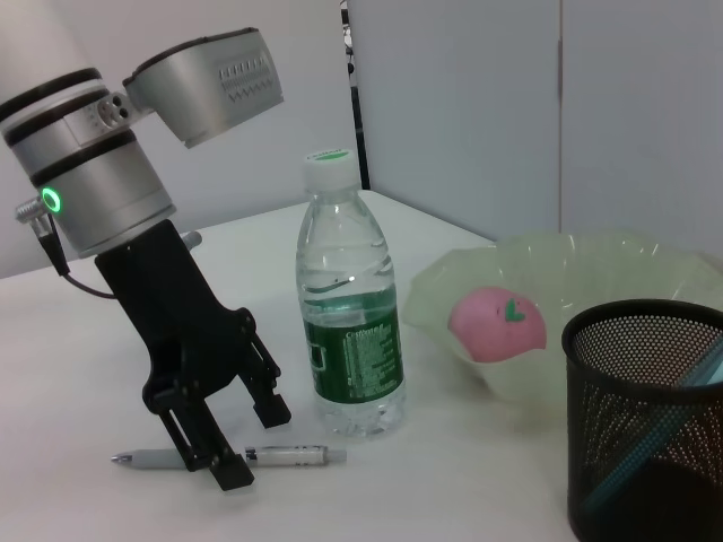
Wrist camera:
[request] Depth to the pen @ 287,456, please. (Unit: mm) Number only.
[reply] 418
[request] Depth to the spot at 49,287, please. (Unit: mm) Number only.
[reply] 747
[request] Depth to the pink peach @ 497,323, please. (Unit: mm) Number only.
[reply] 454
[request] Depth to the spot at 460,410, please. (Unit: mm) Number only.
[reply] 458
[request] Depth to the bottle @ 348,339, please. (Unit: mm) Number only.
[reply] 404
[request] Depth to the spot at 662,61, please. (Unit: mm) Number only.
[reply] 487
